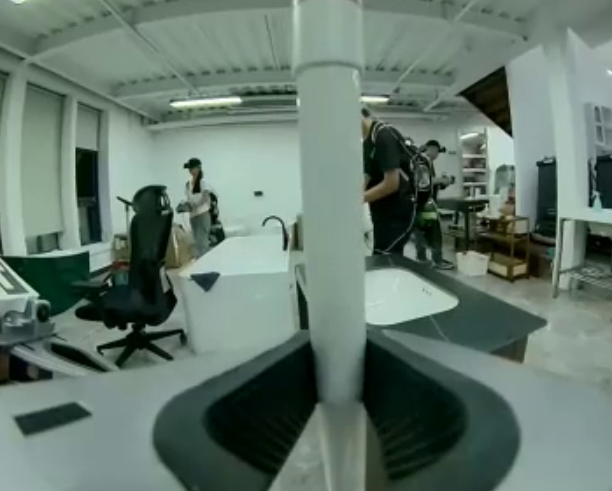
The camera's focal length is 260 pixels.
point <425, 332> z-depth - 0.54 metres
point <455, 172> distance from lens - 4.40 metres
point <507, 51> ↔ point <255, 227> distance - 4.60 metres
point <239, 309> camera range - 1.76 metres
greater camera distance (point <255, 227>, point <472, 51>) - Point <255, 227>
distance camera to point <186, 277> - 1.69 metres
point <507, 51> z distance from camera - 2.00 metres
